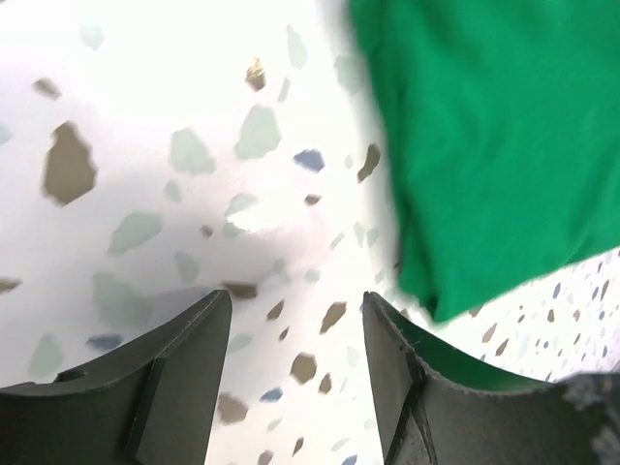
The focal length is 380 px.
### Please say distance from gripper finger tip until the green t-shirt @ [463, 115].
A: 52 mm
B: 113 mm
B

